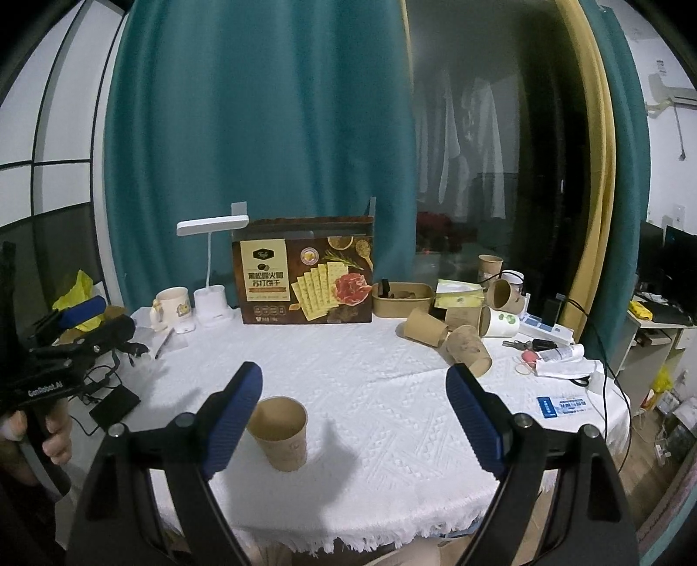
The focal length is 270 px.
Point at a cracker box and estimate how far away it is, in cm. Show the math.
Pixel: (299, 270)
Edge pixels: (234, 272), (372, 269)
Size in pixels = √((372 − 234)² + (272 − 269)²) = 138 px
Actual size ≈ 33.0 cm
Depth = focal length × actual size ÷ size in pixels = 270 × 33.0 ÷ 138 = 64.6 cm
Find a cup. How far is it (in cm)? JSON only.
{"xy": [277, 425], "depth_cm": 30.9}
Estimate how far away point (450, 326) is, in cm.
57.2
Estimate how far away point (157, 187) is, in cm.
57.0
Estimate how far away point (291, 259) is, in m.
0.593
